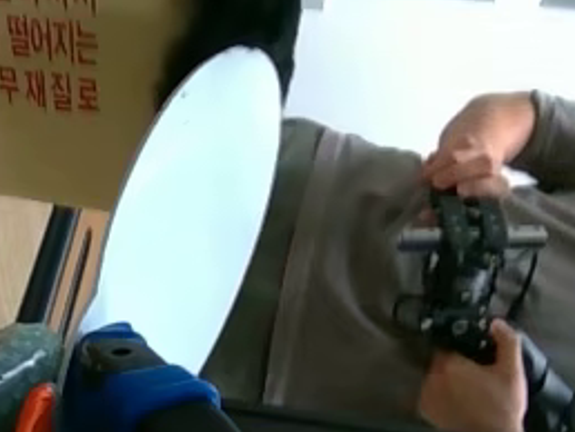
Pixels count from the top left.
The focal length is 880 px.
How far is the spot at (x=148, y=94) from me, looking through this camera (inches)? Its depth is about 5.5 inches.
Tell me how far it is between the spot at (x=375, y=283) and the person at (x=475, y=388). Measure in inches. It's about 6.0 inches.
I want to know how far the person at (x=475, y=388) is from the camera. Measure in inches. About 32.9 inches.
